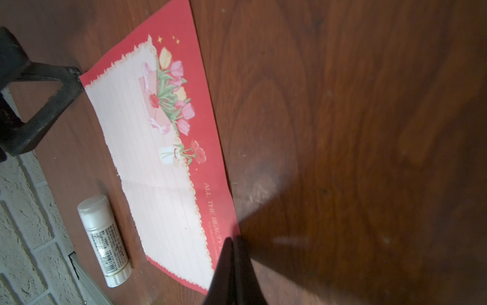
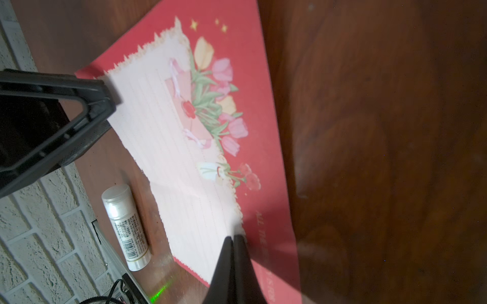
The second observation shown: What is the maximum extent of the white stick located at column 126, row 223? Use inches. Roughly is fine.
4 inches.
